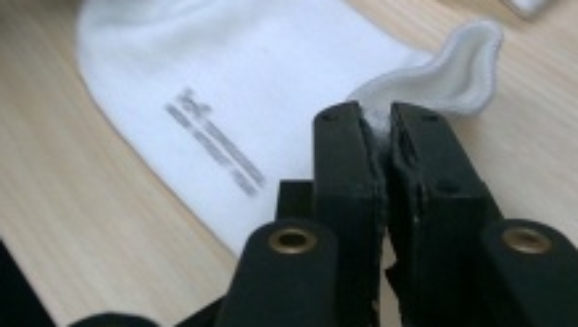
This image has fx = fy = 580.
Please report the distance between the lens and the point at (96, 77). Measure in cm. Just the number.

20.5

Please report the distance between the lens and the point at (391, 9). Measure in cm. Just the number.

19.2

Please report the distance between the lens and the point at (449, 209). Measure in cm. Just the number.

7.4

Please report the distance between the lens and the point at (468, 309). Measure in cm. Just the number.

7.7

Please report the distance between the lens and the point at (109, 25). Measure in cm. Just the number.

21.2

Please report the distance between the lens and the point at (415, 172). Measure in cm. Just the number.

8.3

